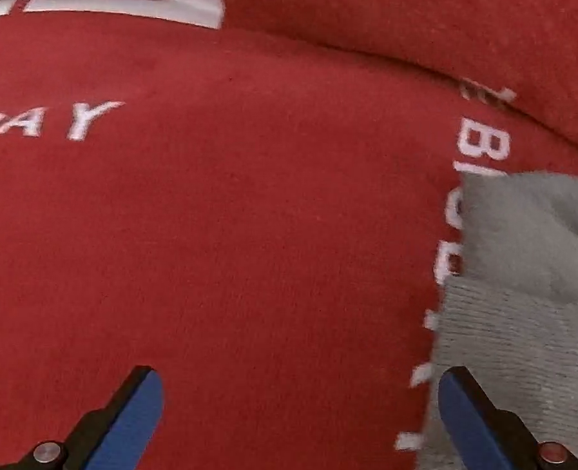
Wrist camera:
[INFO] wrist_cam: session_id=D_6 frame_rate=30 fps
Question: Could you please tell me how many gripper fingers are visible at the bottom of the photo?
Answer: There are two gripper fingers visible.

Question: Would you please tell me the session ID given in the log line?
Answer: The session ID is D_6.

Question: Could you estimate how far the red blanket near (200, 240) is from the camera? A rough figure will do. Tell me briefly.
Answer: Somewhere near 180 mm.

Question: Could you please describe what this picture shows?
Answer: A red fabric surface with white lettering fills most of the view, with a grey cloth lying on the right and the two tips of a gripper at the bottom.

